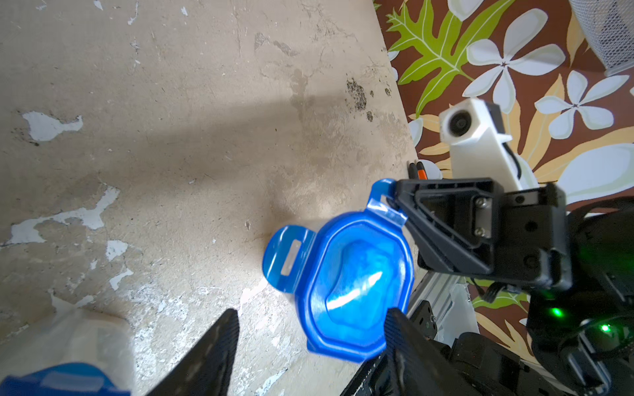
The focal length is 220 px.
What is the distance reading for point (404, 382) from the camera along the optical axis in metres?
0.081

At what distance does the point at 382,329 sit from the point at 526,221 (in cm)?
12.0

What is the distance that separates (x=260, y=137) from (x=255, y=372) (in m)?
0.247

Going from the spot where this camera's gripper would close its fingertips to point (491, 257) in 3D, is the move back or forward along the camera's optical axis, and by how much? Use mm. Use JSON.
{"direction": "forward", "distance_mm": 54}

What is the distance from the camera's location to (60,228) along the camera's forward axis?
164 millimetres

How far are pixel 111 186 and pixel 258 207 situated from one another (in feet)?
0.424

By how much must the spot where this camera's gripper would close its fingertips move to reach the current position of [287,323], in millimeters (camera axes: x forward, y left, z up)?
(171, 33, -93)

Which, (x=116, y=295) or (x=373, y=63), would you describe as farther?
(x=373, y=63)

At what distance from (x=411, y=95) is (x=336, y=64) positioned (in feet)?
0.879

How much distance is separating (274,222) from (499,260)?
0.698 ft

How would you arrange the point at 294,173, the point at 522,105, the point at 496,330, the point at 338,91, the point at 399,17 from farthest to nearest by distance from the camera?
the point at 496,330
the point at 399,17
the point at 522,105
the point at 338,91
the point at 294,173

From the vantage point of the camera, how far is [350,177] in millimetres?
367

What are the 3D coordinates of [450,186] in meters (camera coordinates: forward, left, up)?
(0.162, -0.098, 0.006)

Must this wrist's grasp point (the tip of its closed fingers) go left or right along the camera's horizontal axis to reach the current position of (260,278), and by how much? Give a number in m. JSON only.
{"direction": "left", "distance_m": 0.063}

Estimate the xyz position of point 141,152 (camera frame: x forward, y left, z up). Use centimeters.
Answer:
(19.9, 15.7, 3.6)

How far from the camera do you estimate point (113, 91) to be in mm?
193

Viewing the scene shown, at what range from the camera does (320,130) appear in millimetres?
339

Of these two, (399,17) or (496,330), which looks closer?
(399,17)

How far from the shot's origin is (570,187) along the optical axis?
0.400 metres

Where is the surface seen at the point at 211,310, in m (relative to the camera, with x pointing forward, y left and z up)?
(0.219, 0.102, -0.105)

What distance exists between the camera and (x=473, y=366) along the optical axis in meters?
0.288

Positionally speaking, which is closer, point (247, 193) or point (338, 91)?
point (247, 193)

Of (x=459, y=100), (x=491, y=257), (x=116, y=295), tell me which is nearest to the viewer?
(x=491, y=257)

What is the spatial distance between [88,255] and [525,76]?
650 millimetres

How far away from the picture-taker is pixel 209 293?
219 mm

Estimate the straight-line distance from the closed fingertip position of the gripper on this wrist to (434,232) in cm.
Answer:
10.1

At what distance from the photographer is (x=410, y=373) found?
2.99 inches
